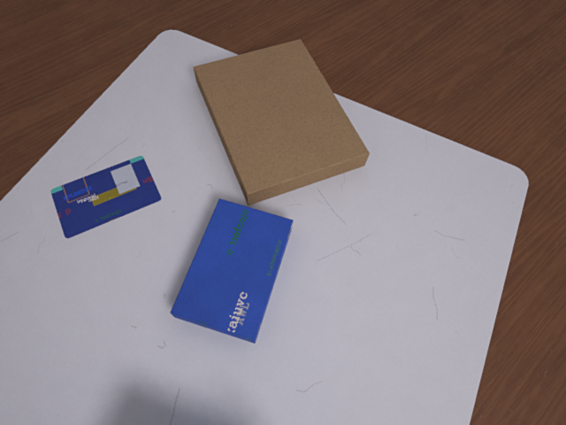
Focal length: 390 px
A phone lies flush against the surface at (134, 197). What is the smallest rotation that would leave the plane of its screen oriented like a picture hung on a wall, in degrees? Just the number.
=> 90
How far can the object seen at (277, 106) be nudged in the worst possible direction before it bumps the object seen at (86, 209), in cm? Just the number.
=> 7.0
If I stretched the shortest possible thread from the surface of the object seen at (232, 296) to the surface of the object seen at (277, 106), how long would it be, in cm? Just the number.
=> 0.9
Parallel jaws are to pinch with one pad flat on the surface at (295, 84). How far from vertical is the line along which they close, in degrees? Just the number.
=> 0
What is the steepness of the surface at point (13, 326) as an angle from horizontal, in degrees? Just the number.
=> 0
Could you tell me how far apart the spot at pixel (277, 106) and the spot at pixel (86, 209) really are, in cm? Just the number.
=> 19.8
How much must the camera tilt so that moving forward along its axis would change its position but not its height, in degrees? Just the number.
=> 64
